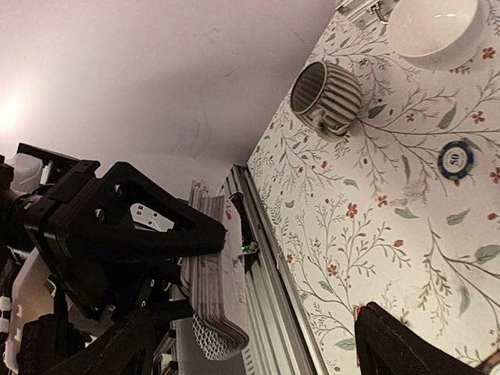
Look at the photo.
Operator: Should a rope on the white bowl located at (x=436, y=34) be pulled leftwards to centre it in the frame?
Robot: yes
Operator: Should an alarm that triggers when the striped mug is left of the gripper in the camera view stay silent?
Robot: yes
